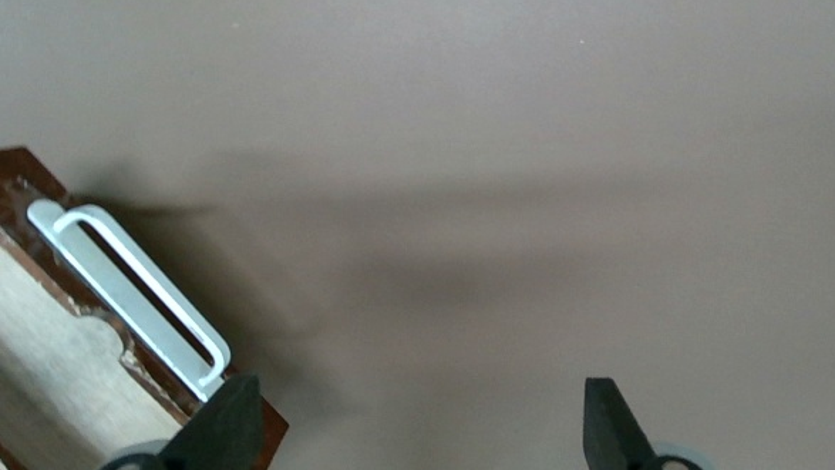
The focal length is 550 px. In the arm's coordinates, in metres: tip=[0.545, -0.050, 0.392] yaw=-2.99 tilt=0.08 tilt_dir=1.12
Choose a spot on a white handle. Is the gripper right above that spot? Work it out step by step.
White handle: at (59, 224)
Spot straight below the gripper: (461, 144)
Offset right in the image ≈ -0.291 m
Offset up in the image ≈ -0.030 m
Image right, in the arm's axes = (cos(yaw), sin(yaw)) = (cos(-2.99), sin(-2.99)) = (-0.989, -0.151)
Image up, in the arm's axes = (-sin(yaw), cos(yaw)) = (0.151, -0.989)
Move = offset right · image right + offset up · image up = -0.291 · (-0.989, -0.151) + (-0.030) · (0.151, -0.989) = (0.283, 0.074) m
Goal = tip + move = (0.545, -0.050) + (0.283, 0.074) = (0.828, 0.024) m
Distance to move = √(0.283² + 0.074²) = 0.293 m
Lined up (within 0.02 m)? 0.293 ≥ 0.02, so no
